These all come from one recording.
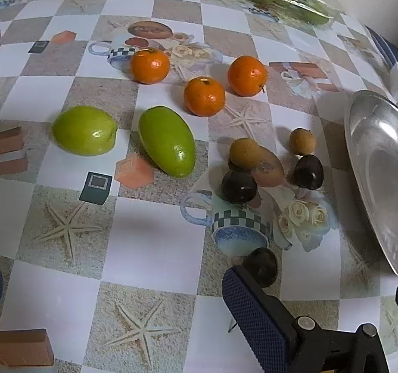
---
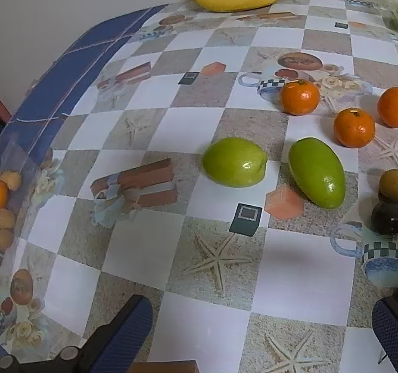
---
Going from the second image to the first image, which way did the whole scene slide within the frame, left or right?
left

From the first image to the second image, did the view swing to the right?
no

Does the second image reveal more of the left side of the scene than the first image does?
yes

